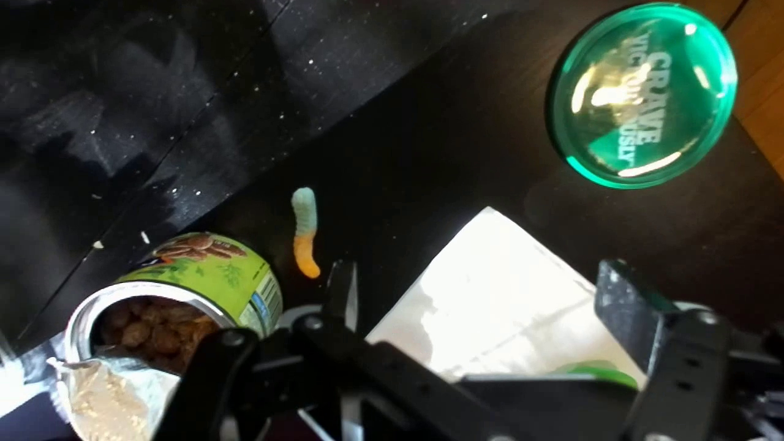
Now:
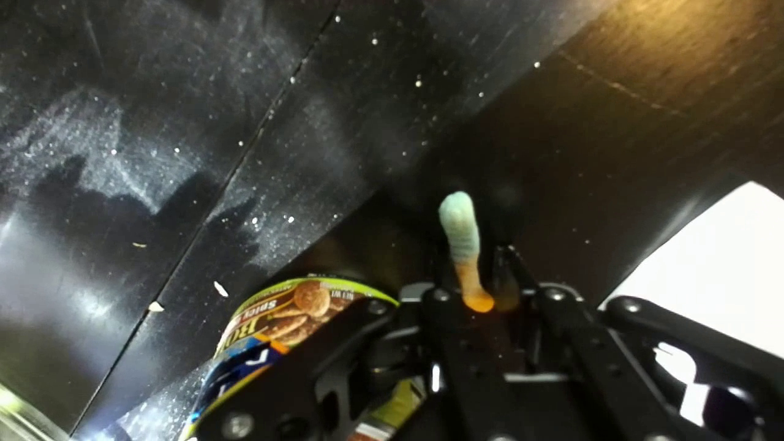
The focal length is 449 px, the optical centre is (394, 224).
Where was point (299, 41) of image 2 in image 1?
[213, 83]
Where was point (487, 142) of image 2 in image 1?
[323, 158]
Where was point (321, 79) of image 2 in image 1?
[225, 106]
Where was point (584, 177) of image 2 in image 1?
[385, 190]
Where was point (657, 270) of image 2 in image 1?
[441, 264]
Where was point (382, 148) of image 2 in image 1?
[259, 153]
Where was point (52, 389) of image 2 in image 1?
[10, 303]
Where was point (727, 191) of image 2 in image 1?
[477, 212]
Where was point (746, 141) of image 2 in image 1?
[484, 180]
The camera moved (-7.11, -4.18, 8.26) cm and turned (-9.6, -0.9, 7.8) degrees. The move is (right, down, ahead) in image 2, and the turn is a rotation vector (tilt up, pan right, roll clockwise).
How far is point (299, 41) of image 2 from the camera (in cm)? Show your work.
Match in image 1: (213, 83)
Lens distortion: small
With the camera's turn undone = (213, 83) rotated by (9.6, 0.9, -7.8) degrees = (186, 24)
Shift in x = 186 - 299 = -113 px
Pixels from centre = 186 - 394 = -208 px
Depth = (focal length * move right - pixels from centre * move ahead) / shift = (449 * (-7.11) - (-208) * 8.26) / (-113) = (-3192.39 - (-1718.08)) / (-113) = -1474.31 / (-113) = 13.0 cm
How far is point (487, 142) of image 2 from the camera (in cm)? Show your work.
Match in image 1: (323, 158)
Lens distortion: small
With the camera's turn undone = (323, 158) rotated by (9.6, 0.9, -7.8) degrees = (314, 89)
Shift in x = 314 - 487 = -173 px
Pixels from centre = 314 - 394 = -80 px
Depth = (focal length * move right - pixels from centre * move ahead) / shift = (449 * (-7.11) - (-80) * 8.26) / (-173) = (-3192.39 - (-660.8)) / (-173) = -2531.59 / (-173) = 14.6 cm
